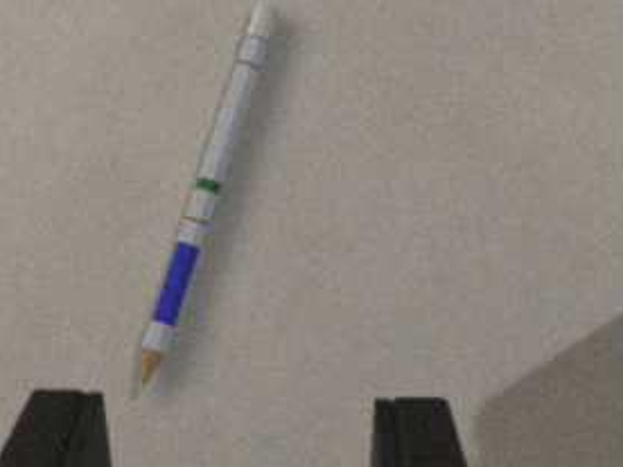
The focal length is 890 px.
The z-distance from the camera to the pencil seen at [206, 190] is 0.303 m.
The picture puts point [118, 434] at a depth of 0.302 m.
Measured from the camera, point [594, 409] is 0.280 m away.
